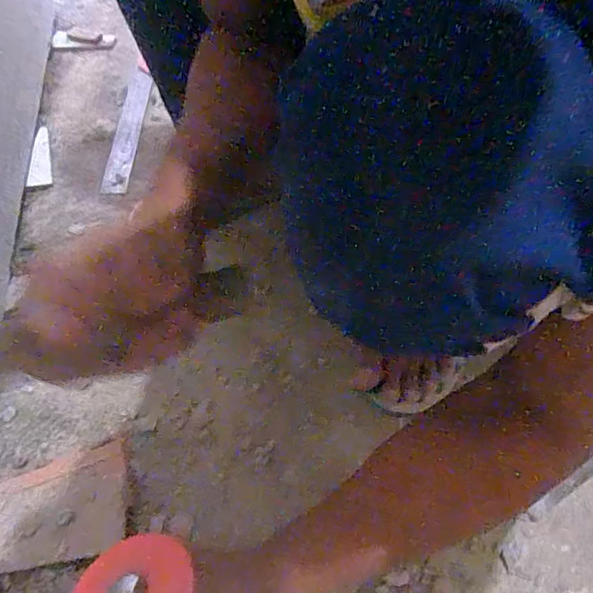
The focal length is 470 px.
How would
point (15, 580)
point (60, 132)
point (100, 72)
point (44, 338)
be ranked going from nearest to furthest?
point (15, 580)
point (44, 338)
point (60, 132)
point (100, 72)

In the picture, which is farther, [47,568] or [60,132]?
[60,132]

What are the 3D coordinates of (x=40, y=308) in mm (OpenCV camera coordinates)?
(-293, 14, 548)

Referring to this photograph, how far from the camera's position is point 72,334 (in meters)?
0.54

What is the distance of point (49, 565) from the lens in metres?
0.41

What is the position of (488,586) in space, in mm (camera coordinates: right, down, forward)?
(166, 251, 404)

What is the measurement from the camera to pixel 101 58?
84.0cm

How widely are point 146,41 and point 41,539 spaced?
0.48m

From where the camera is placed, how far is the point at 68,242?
1.998 feet

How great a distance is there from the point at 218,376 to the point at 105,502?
0.510ft

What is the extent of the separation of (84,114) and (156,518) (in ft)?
2.03

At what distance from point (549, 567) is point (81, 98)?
34.62 inches

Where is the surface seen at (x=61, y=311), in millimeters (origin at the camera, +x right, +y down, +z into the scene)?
(-270, 17, 551)

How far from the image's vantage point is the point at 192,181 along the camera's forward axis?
515 mm

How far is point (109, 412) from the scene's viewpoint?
48.9cm

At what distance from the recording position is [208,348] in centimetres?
52.3

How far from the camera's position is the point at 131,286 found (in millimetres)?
565

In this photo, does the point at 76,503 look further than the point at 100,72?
No

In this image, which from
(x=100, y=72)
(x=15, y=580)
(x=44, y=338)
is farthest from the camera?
(x=100, y=72)

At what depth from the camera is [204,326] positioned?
533 millimetres

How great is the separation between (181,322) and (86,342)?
0.349ft

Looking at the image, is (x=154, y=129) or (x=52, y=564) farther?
(x=154, y=129)

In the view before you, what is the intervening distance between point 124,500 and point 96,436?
0.07 metres
